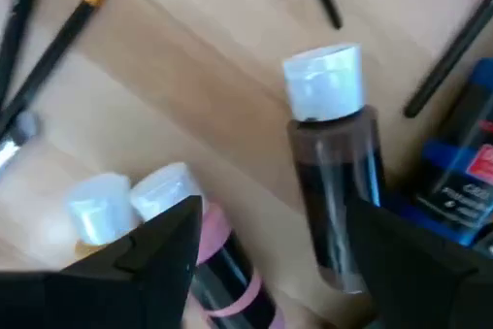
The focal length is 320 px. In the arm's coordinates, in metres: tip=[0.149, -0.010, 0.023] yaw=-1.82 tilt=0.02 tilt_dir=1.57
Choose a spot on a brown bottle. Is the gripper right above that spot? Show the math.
Brown bottle: pixel (333, 174)
Going straight down, the gripper lands at: (270, 165)
Gap right in the image ≈ 0.022 m
Gap up in the image ≈ 0.009 m (as if seen from straight overhead; perspective puts the point's pixel below the landing spot)
Image right, in the arm's axes = (cos(yaw), sin(yaw)) = (cos(-1.82), sin(-1.82)) = (-0.247, -0.969)
Image up, in the arm's axes = (-sin(yaw), cos(yaw)) = (0.969, -0.247)
Move = gap right * image right + gap up * image up = 0.022 * (-0.247, -0.969) + 0.009 * (0.969, -0.247) = (0.003, -0.024) m
New position = tip + move = (0.149, -0.010) + (0.003, -0.024) = (0.152, -0.034) m
Distance to move = sqrt(0.003^2 + (-0.024)^2) = 0.024 m
Lined up (within 0.02 m)? 0.024 >= 0.02, so no
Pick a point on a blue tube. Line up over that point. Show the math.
Blue tube: pixel (478, 146)
Going straight down, the gripper lands at: (270, 165)
Gap right in the image ≈ 0.076 m
Gap up in the image ≈ 0.018 m
Image right, in the arm's axes = (cos(yaw), sin(yaw)) = (cos(-1.82), sin(-1.82)) = (-0.247, -0.969)
Image up, in the arm's axes = (-sin(yaw), cos(yaw)) = (0.969, -0.247)
Move = gap right * image right + gap up * image up = 0.076 * (-0.247, -0.969) + 0.018 * (0.969, -0.247) = (-0.001, -0.078) m
New position = tip + move = (0.149, -0.010) + (-0.001, -0.078) = (0.148, -0.088) m
Distance to move = sqrt((-0.001)^2 + (-0.078)^2) = 0.078 m
Lined up before the move (within 0.02 m)? 0.078 >= 0.02, so no
